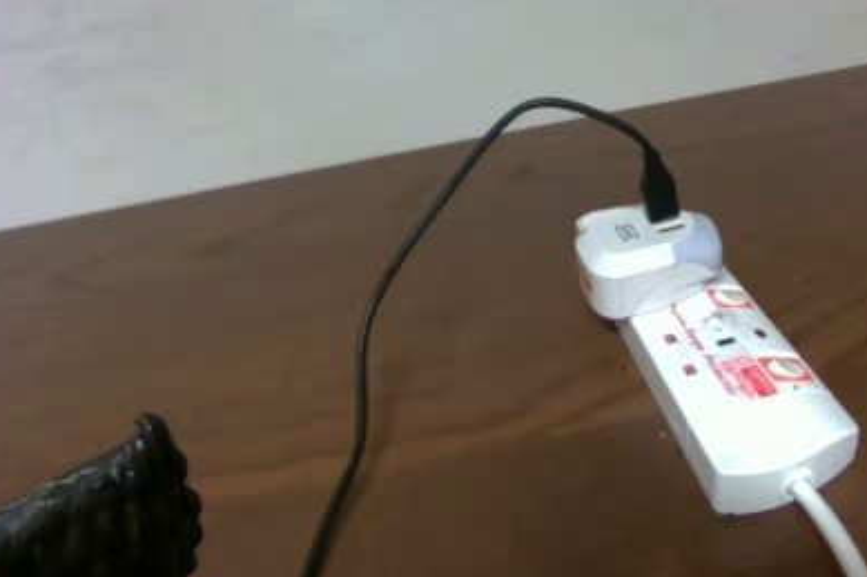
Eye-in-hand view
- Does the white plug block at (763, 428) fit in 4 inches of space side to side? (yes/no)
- Yes.
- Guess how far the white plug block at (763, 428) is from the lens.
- Seen from the camera, the white plug block at (763, 428) lies at a depth of 11.1 inches.
